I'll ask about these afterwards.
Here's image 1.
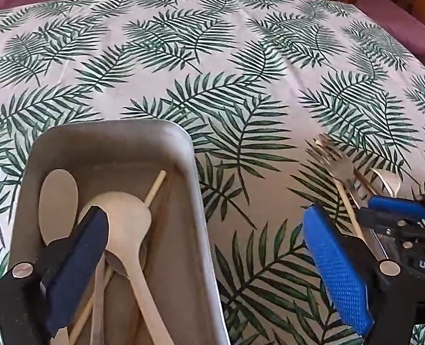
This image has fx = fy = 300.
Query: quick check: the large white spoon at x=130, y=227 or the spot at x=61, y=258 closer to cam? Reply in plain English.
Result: Between the large white spoon at x=130, y=227 and the spot at x=61, y=258, the lens is nearest to the spot at x=61, y=258.
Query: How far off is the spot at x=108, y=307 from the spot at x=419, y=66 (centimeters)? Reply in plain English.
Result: The distance of the spot at x=419, y=66 from the spot at x=108, y=307 is about 63.4 centimetres.
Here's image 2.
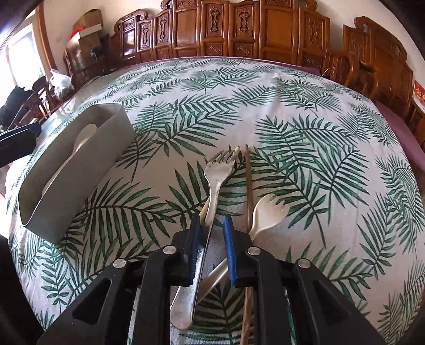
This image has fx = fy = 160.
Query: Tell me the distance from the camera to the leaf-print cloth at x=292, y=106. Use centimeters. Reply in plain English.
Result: The leaf-print cloth at x=292, y=106 is at a depth of 23.6 centimetres.
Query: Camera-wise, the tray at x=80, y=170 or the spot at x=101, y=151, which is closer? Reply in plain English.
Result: In the comparison between the tray at x=80, y=170 and the spot at x=101, y=151, the closer to the camera is the tray at x=80, y=170.
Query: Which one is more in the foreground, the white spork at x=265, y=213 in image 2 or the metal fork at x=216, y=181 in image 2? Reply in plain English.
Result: Between the white spork at x=265, y=213 in image 2 and the metal fork at x=216, y=181 in image 2, the lens is nearest to the white spork.
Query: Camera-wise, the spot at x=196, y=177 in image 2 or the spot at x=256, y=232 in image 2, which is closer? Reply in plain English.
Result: From the camera's viewpoint, the closer of the spot at x=196, y=177 in image 2 and the spot at x=256, y=232 in image 2 is the spot at x=256, y=232 in image 2.
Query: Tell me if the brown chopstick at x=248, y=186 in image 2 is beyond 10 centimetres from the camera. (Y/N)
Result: Y
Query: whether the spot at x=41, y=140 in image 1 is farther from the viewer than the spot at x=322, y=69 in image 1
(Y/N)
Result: N
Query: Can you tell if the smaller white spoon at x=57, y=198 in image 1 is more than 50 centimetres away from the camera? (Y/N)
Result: N
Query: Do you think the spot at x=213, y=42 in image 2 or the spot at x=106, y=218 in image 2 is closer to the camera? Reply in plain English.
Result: Checking the spot at x=213, y=42 in image 2 against the spot at x=106, y=218 in image 2, the one with less depth is the spot at x=106, y=218 in image 2.
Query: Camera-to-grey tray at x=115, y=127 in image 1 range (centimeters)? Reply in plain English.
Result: From the lens, the grey tray at x=115, y=127 in image 1 is about 21.9 centimetres away.
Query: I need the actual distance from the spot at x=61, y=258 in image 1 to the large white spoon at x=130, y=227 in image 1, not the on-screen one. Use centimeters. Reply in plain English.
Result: distance from the spot at x=61, y=258 in image 1 to the large white spoon at x=130, y=227 in image 1 is roughly 11.4 centimetres
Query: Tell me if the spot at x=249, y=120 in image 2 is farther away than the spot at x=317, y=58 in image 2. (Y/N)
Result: N
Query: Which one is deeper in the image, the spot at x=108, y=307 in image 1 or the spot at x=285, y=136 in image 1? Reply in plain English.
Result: As for the spot at x=285, y=136 in image 1 and the spot at x=108, y=307 in image 1, the farther away is the spot at x=285, y=136 in image 1.
